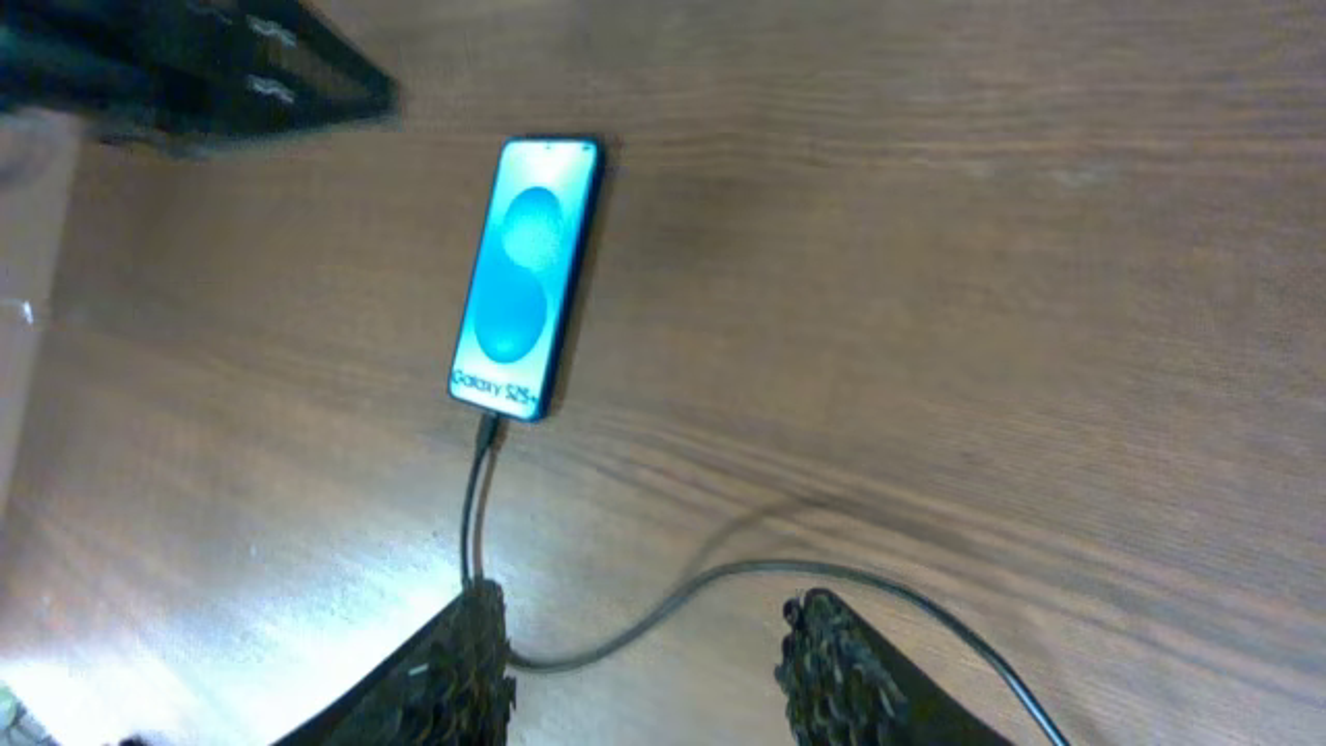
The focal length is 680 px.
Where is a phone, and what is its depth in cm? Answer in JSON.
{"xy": [550, 166], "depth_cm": 38.1}
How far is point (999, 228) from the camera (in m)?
0.269
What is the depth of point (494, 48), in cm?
43.2
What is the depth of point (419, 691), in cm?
6.5
